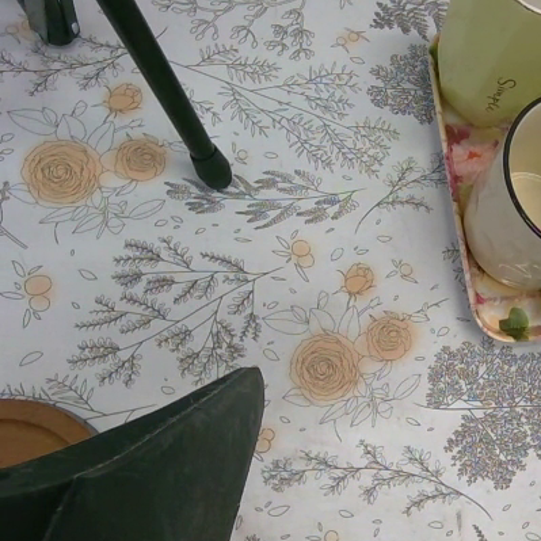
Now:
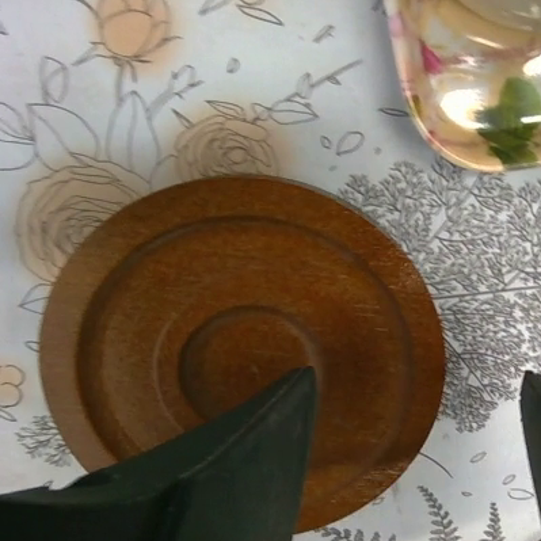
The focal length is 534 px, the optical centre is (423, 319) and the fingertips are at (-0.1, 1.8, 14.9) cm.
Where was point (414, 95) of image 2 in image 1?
[475, 310]
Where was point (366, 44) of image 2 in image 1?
[451, 292]
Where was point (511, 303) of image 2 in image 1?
[520, 413]
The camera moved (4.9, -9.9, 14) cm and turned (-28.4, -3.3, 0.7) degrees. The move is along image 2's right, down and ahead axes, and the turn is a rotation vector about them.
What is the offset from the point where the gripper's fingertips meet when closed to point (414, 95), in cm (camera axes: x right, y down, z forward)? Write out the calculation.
Same point in image 1: (475, 310)
Lens distortion: small
Corrected for the turn = (475, 310) rotated by (28.4, 3.3, -0.7) degrees = (515, 16)
Disparity in x = 515 - 414 = 101 px
Pixels from centre = 515 - 423 = 92 px
Depth = (focal length · move right - pixels from centre · move ahead) / disparity = (534 · 4.9 - 92 · 14) / 101 = (2616.6 - 1288) / 101 = 1328.6 / 101 = 13.2 cm
Right of the camera = (x - centre x) · depth / focal length = (414 - 423) · 13.2 / 534 = -0.2 cm
Down from the camera = (y - centre y) · depth / focal length = (95 - 319) · 13.2 / 534 = -5.5 cm
Offset = (right, down, depth) - fingertips = (-0.2, -5.5, 13.2) - (-0.1, 1.8, 14.9) = (-0.1, -7.3, -1.7) cm
Would closing now pinch that exact spot? no
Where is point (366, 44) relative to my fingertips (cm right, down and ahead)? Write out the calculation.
Same point in image 1: (451, 292)
Lens distortion: small
Corrected for the turn = (451, 292) rotated by (28.4, 3.3, -0.7) degrees = (488, -7)
Disparity in x = 488 - 366 = 122 px
Pixels from centre = 488 - 423 = 65 px
Depth = (focal length · move right - pixels from centre · move ahead) / disparity = (534 · 4.9 - 65 · 14) / 122 = (2616.6 - 910) / 122 = 1706.6 / 122 = 14.0 cm
Right of the camera = (x - centre x) · depth / focal length = (366 - 423) · 14.0 / 534 = -1.5 cm
Down from the camera = (y - centre y) · depth / focal length = (44 - 319) · 14.0 / 534 = -7.2 cm
Offset = (right, down, depth) - fingertips = (-1.5, -7.2, 14.0) - (-0.1, 1.8, 14.9) = (-1.4, -9.0, -0.9) cm
Would closing now pinch that exact spot? no
